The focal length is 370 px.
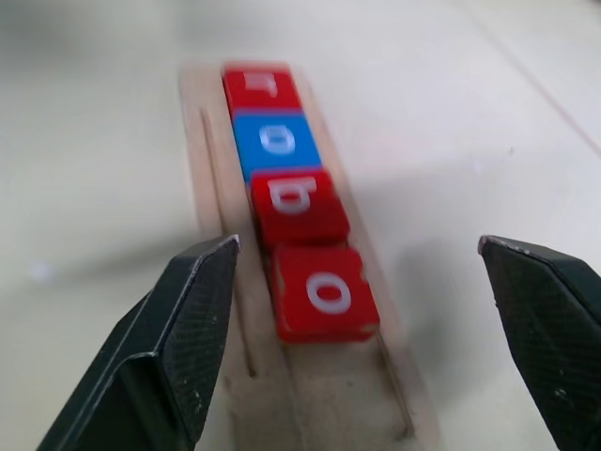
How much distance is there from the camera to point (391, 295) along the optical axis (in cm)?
13.2

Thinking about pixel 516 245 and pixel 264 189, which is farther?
pixel 264 189

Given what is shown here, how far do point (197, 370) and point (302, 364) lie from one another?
0.163 feet

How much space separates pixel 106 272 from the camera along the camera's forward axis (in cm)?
11.5

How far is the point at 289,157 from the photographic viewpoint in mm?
145

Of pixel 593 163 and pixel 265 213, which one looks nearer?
pixel 265 213

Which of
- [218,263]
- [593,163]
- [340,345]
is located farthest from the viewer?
[593,163]

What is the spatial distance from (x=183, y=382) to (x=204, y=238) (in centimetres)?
7.0

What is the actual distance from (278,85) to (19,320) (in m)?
0.132

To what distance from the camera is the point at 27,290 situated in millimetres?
107

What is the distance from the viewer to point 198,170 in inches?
5.62

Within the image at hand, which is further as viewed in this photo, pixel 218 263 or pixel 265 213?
pixel 265 213

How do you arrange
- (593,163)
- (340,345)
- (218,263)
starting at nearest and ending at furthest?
1. (218,263)
2. (340,345)
3. (593,163)

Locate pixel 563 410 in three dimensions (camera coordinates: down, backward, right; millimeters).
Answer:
(34, -67, 49)

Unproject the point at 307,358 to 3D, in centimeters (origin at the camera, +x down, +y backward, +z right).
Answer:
(4.0, -11.2, 0.4)

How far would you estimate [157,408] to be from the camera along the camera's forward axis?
0.197ft

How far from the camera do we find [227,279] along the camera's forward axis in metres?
0.089

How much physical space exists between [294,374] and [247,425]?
2.3 cm

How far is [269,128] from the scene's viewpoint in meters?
0.152

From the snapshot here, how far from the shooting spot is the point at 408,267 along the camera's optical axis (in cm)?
14.0

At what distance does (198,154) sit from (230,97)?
0.031 meters

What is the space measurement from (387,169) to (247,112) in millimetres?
67

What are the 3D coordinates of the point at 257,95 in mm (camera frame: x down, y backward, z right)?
(-57, -162, -17)
